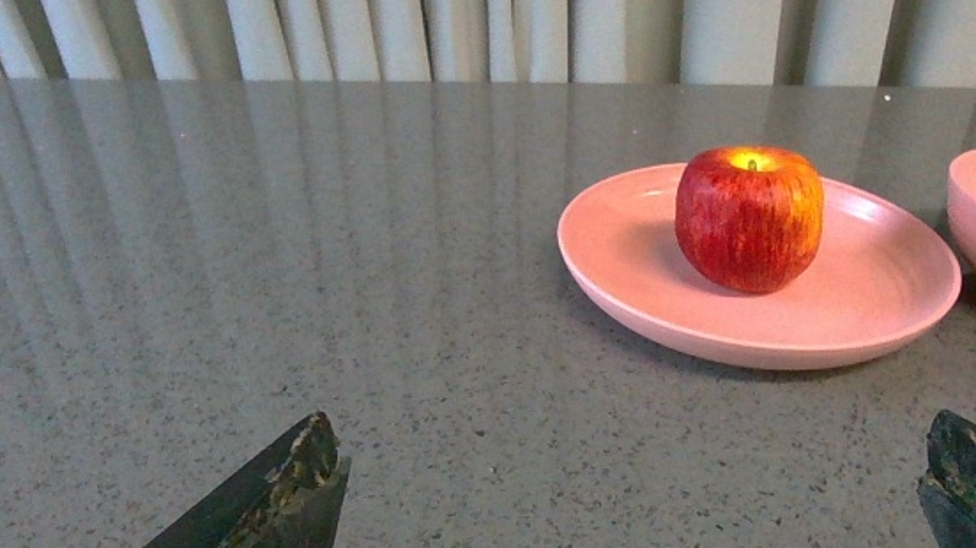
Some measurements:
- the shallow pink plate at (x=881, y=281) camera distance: 14 inches
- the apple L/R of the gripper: right
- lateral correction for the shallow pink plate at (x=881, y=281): right
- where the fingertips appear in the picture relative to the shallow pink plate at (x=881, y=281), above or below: below
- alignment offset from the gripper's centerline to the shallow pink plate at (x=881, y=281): right 6 inches and down 4 inches
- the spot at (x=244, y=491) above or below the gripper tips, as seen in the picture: below
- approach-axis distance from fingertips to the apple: 8 inches
